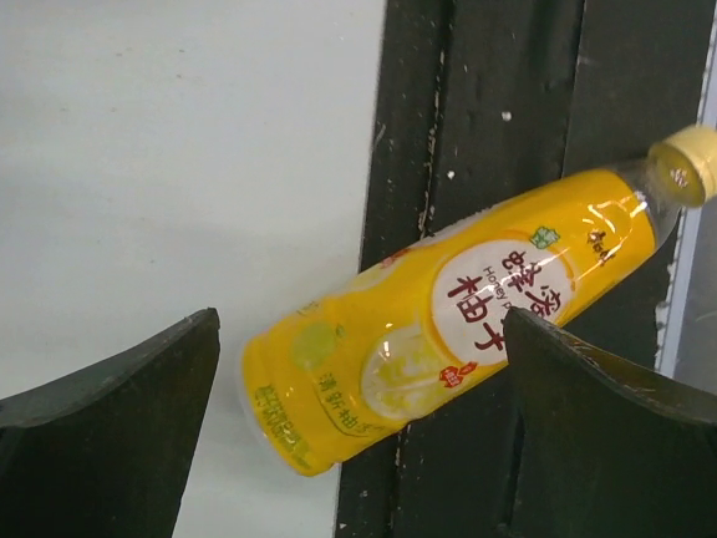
Q: Which side should I shove the black rail at (488,82) from, left or right, so it slides out of the frame across the more distant side edge?
A: right
Q: If the photo is cropped starting at the upper edge, would the black rail at (488,82) be removed before the yellow plastic bottle at (451,320)?
A: yes
Q: Judged from the camera's view, is the sentence 'the black rail at (488,82) is not on the gripper's right' false or true?
A: false
